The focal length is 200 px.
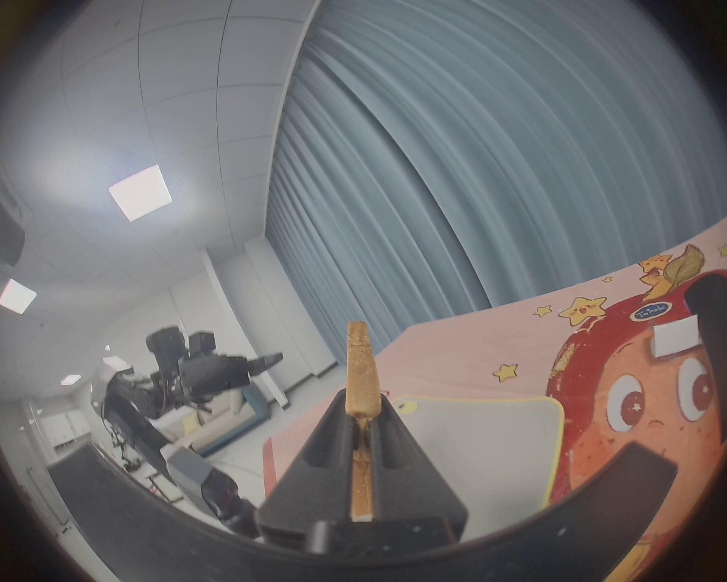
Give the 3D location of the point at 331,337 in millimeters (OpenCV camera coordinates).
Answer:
(-507, 753, 3075)

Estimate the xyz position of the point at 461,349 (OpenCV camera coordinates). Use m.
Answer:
(0.194, 0.117, 0.356)

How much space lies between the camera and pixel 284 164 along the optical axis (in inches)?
73.80

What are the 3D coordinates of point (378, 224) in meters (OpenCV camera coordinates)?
(0.100, -0.435, 1.250)

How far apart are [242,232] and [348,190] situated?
8.910 ft

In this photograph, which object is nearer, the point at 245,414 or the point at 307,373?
the point at 245,414

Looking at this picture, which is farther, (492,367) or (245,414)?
(245,414)

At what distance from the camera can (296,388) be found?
329.7cm

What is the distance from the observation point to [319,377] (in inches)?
133.14

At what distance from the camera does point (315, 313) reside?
3.161 meters

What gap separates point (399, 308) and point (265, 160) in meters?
2.335

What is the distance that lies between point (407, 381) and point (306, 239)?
2135 mm

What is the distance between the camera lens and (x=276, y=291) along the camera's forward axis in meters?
3.486

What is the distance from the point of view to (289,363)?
11.041ft

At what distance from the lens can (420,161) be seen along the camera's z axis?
823 millimetres

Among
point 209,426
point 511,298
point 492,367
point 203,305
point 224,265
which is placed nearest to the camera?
point 492,367

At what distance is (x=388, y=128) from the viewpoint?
2.750 ft

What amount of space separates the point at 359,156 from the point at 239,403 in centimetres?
322.7

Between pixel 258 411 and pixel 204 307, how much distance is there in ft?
6.561

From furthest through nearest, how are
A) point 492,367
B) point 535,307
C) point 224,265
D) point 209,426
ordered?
1. point 224,265
2. point 209,426
3. point 535,307
4. point 492,367

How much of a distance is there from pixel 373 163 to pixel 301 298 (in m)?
2.833

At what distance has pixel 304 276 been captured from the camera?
2.793m
